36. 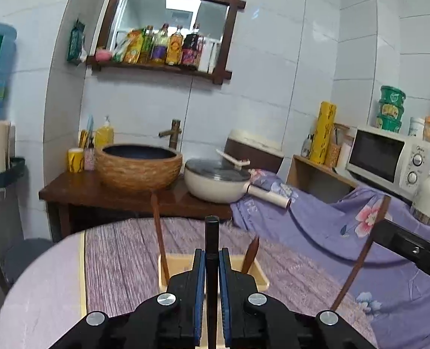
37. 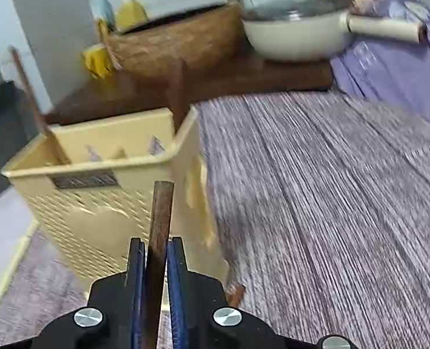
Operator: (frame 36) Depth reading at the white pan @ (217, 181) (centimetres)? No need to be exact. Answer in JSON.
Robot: {"value_cm": 87}
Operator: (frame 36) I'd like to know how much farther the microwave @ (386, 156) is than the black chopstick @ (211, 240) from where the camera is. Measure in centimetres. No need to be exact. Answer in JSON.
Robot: {"value_cm": 70}
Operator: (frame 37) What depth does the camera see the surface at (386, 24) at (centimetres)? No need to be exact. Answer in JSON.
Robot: {"value_cm": 61}
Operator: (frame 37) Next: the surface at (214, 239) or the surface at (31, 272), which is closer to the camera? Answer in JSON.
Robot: {"value": "surface at (214, 239)"}
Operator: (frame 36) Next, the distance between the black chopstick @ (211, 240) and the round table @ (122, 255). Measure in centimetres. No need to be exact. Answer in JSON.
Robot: {"value_cm": 48}
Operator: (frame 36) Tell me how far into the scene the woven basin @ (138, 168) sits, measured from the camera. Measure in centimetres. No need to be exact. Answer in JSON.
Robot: {"value_cm": 82}
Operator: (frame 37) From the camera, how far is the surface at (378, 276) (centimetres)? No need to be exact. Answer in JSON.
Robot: {"value_cm": 27}
